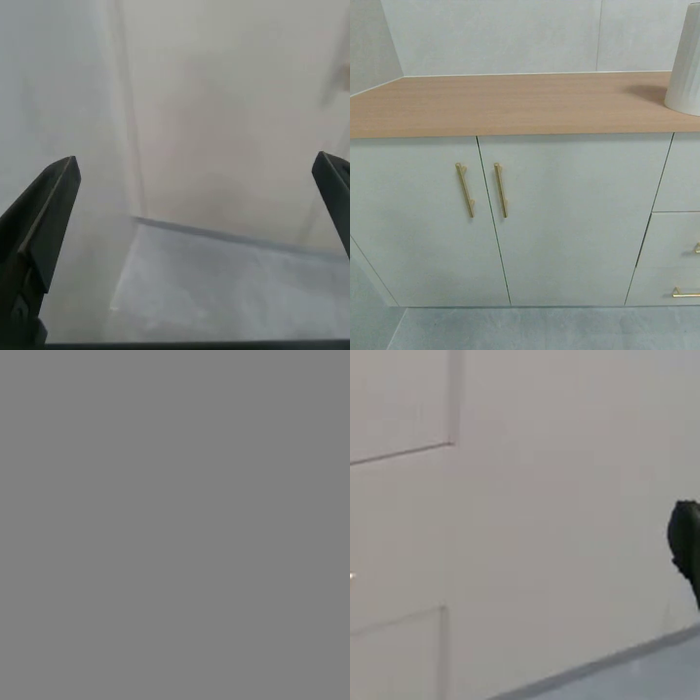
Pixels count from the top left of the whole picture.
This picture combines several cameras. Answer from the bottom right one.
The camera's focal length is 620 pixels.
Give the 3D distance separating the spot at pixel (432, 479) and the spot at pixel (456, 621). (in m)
0.230 m

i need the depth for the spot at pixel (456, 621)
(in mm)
790 mm

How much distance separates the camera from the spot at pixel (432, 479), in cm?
63.7 cm

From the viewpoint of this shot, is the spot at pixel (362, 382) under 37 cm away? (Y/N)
N

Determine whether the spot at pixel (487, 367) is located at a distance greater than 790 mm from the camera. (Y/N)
N

